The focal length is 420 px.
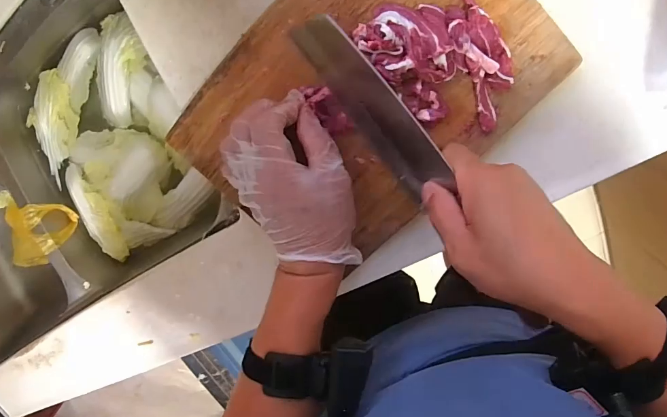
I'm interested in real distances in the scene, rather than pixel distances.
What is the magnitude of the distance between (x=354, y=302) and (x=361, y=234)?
0.284 m

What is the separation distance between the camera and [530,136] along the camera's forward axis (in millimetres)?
347

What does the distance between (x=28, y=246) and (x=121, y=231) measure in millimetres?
223

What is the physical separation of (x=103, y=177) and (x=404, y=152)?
0.394 metres

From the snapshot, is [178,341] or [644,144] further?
[178,341]

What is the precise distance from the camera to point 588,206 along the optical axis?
3.908 feet

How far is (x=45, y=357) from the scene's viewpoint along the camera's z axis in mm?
516

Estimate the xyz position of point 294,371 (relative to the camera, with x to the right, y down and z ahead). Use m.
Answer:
(-0.031, 0.125, 0.306)

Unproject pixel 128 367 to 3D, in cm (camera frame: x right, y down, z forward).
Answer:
(-28.0, 20.7, 49.0)

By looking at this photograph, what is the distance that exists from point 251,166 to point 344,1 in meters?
0.153

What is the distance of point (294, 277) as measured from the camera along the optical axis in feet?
1.065

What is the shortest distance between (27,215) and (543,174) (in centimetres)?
61.4

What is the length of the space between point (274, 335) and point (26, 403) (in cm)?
65.4

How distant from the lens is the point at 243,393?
1.009 ft

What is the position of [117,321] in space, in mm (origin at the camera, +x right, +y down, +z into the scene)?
(-275, 136, 467)

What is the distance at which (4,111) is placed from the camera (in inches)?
17.50

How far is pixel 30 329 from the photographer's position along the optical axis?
0.673m

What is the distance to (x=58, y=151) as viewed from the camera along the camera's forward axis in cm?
49.2

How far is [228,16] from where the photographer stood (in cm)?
34.1
